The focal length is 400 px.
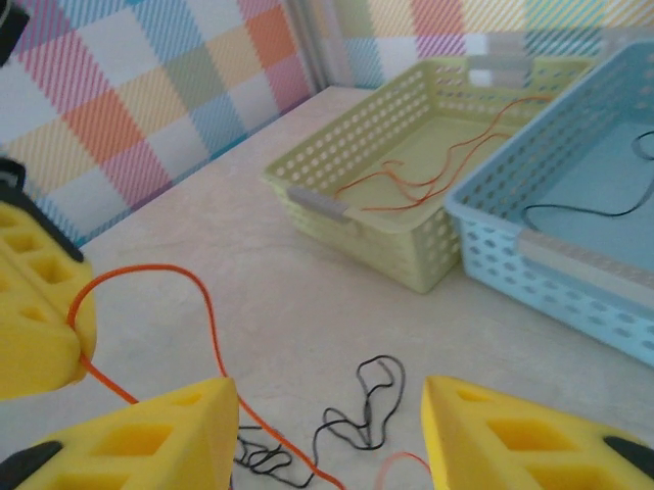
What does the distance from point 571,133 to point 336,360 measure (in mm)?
296

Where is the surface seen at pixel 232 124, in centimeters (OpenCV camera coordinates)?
(-17.2, -23.5, 76.8)

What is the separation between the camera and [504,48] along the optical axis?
1.744 ft

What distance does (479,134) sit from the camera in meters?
0.491

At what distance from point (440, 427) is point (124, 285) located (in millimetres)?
496

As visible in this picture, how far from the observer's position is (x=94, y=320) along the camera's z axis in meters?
0.114

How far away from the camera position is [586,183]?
371 mm

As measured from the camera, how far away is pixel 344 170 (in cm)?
48.9

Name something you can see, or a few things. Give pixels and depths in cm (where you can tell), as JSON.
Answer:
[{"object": "blue basket", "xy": [556, 286], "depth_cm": 25.7}, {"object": "green basket", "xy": [380, 238]}, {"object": "nearby black cable", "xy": [368, 412]}]

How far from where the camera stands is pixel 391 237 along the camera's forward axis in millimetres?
305

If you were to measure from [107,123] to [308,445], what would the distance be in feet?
1.941

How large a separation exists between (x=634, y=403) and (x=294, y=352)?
9.05 inches

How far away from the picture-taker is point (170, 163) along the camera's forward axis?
2.358 ft

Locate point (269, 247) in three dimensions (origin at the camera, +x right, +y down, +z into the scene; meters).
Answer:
(-0.061, 0.001, 0.460)

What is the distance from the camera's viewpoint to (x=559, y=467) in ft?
0.187

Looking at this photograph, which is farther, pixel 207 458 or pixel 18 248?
pixel 18 248

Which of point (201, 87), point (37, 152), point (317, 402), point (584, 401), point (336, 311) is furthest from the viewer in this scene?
point (201, 87)

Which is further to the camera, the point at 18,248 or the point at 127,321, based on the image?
the point at 127,321
